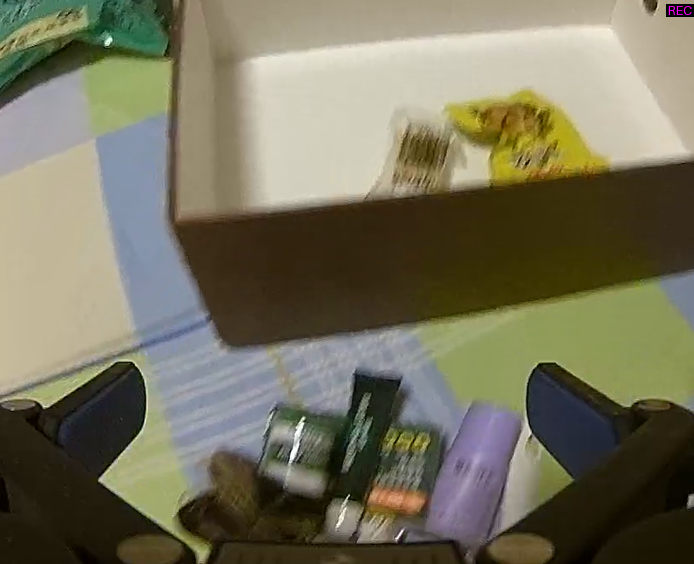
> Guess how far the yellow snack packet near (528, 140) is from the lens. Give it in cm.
Approximately 36.9 centimeters.
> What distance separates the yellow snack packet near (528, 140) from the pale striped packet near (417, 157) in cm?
Approximately 7.5 centimeters.
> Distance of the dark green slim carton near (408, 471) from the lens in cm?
Approximately 26.9 centimeters.
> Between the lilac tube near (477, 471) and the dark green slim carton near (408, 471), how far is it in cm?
Approximately 3.0 centimeters.
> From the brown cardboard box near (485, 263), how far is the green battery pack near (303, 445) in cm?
Approximately 11.3 centimeters.
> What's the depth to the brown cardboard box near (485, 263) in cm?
Approximately 28.2 centimeters.
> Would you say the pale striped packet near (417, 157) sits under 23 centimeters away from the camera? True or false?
False.
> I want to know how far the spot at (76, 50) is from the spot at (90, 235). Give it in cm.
Approximately 19.0 centimeters.
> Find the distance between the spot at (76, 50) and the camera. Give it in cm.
Approximately 44.9 centimeters.
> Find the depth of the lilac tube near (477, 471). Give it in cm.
Approximately 26.0 centimeters.
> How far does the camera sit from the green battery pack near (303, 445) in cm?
Approximately 26.2 centimeters.
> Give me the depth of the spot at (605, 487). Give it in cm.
Approximately 7.5 centimeters.
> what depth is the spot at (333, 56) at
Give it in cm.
Approximately 43.1 centimeters.
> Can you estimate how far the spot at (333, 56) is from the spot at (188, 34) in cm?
Approximately 14.1 centimeters.
